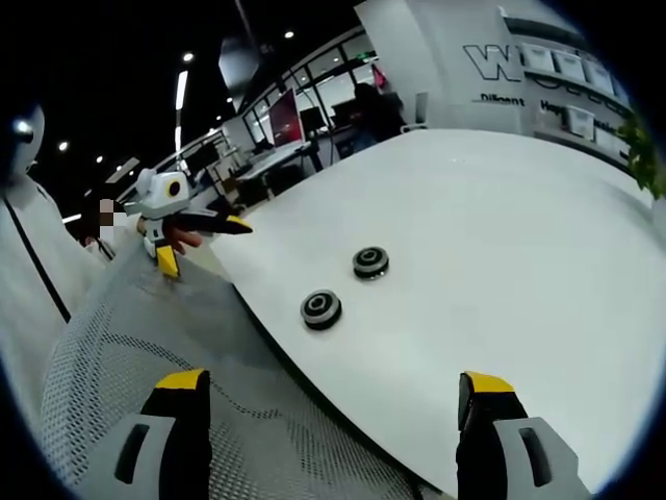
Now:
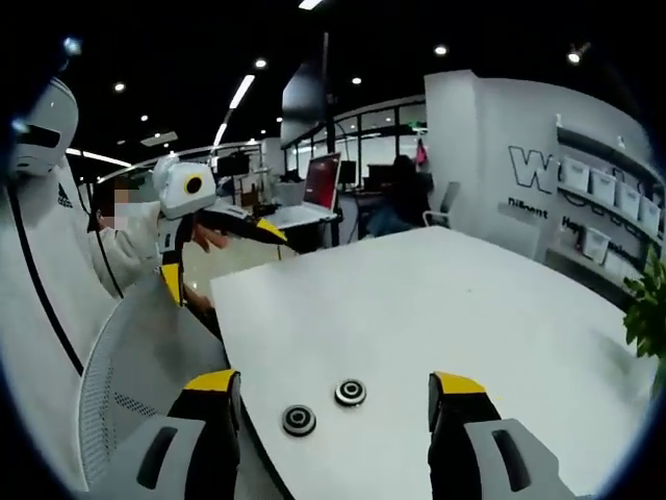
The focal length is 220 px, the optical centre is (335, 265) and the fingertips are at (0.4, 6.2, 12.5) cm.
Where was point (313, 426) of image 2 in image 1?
[337, 310]
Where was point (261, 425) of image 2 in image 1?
[279, 331]
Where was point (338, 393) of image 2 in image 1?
[356, 265]
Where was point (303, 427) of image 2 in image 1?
[325, 312]
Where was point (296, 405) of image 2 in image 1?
[313, 293]
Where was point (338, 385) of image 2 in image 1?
[354, 257]
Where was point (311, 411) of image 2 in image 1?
[332, 293]
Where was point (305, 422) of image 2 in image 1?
[326, 306]
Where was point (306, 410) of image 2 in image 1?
[325, 294]
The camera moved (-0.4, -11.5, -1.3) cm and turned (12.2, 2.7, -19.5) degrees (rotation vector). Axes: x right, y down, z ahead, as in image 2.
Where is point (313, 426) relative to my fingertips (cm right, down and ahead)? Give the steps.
Same point in image 1: (337, 310)
Lens distortion: too large to triangulate
Depth by eye ≈ 22.2 cm
Right of the camera ≈ -2.8 cm
Down from the camera ≈ 20.1 cm
Offset = (right, down, depth) − fingertips = (-2.8, 20.1, 22.2) − (0.4, 6.2, 12.5) = (-3.2, 13.9, 9.7) cm
Between the fingers? no
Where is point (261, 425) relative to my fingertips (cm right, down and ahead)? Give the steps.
Same point in image 1: (279, 331)
Lens distortion: too large to triangulate
Depth by eye ≈ 22.4 cm
Right of the camera ≈ -9.8 cm
Down from the camera ≈ 21.2 cm
Offset = (right, down, depth) − fingertips = (-9.8, 21.2, 22.4) − (0.4, 6.2, 12.5) = (-10.2, 15.0, 9.9) cm
Between the fingers? no
